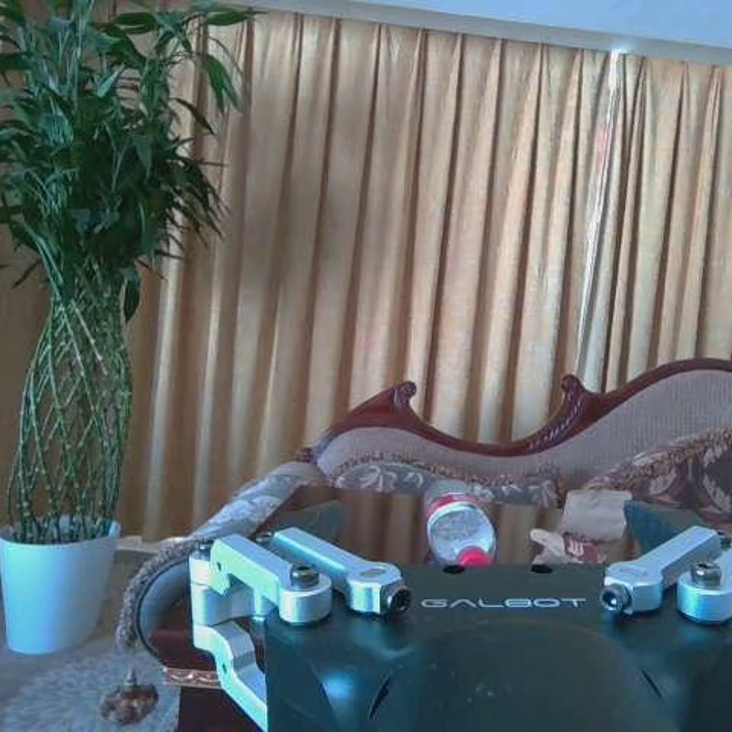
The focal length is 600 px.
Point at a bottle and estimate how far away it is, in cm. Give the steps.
Pixel: (459, 526)
Edges: (427, 523), (490, 523)
Apparent size = 490 − 427 = 63 px
True size ≈ 6.7 cm
Distance = focal length × true size / apparent size = 600 × 6.7 / 63 = 63.8 cm
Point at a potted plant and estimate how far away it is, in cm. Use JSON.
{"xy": [90, 168], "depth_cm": 171.8}
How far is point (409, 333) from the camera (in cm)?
258.3
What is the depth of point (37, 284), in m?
2.44
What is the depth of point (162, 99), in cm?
193.1
